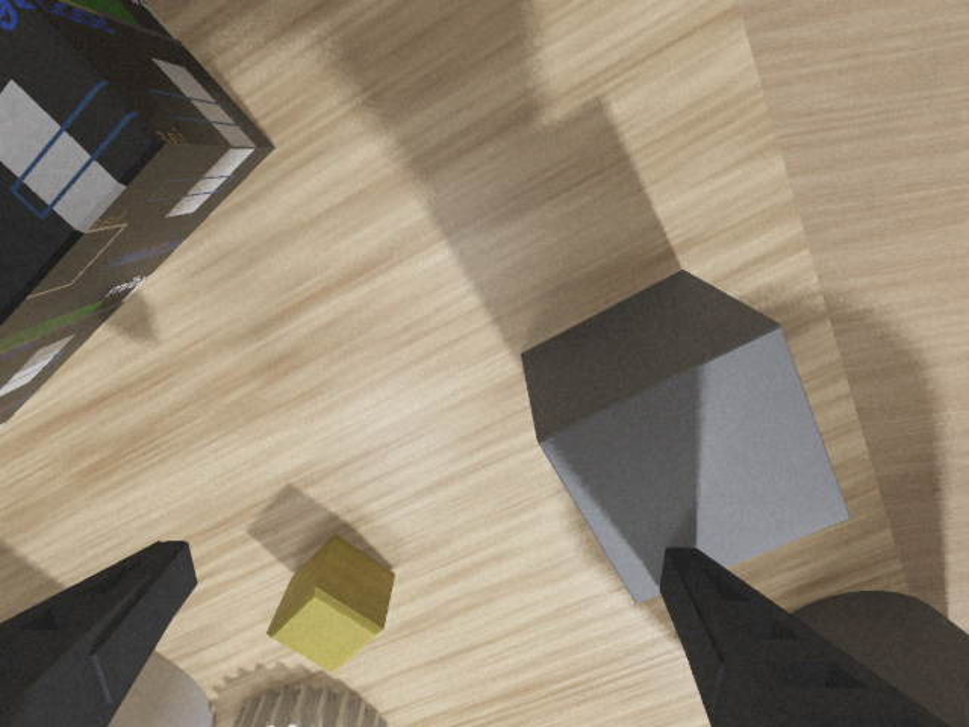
remaining gripper advance to the block near x=333, y=605	0.020 m
fingertip approach distance pixel x=347, y=450	0.038 m
gap fingertips the block near x=682, y=430	0.048 m
fingertips → pixel x=883, y=294	0.111 m
sideways alignment to the block near x=333, y=605	left: 0.025 m
pixel x=26, y=326 separation from fingertips	0.075 m
